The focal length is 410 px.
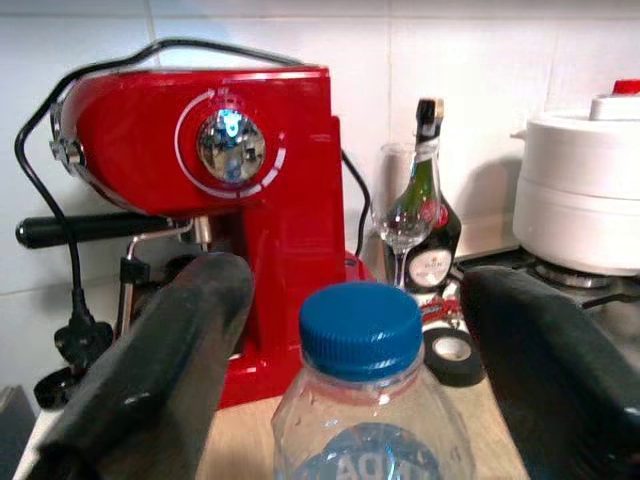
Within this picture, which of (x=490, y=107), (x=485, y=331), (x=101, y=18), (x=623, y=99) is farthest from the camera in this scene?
(x=490, y=107)

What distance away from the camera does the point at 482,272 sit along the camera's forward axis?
9.7 centimetres

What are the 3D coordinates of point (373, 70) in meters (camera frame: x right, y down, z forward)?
(0.063, -0.212, 0.510)

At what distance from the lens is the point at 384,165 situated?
54.3 cm

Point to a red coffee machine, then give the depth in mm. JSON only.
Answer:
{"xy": [251, 200], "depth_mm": 304}

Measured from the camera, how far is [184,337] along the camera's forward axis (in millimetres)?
64

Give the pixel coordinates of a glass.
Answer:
[405, 214]

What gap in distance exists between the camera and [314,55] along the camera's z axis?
0.48 metres

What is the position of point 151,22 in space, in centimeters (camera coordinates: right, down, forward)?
(-17.5, -22.2, 41.3)

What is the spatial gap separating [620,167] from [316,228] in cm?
33.7

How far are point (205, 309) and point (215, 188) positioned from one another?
228 mm

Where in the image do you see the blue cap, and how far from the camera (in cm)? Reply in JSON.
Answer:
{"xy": [360, 331], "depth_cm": 9.3}

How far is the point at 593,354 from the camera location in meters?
0.06

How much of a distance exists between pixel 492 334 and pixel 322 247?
10.21 inches

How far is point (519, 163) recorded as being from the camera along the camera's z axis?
643mm

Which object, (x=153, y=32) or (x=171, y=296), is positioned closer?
(x=171, y=296)

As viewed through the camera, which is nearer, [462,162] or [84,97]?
[84,97]

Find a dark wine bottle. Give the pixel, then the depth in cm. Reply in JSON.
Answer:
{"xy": [430, 200], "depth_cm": 48.2}

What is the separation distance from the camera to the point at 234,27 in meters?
0.44

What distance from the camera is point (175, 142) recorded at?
26.9 centimetres

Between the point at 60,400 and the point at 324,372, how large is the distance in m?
0.36
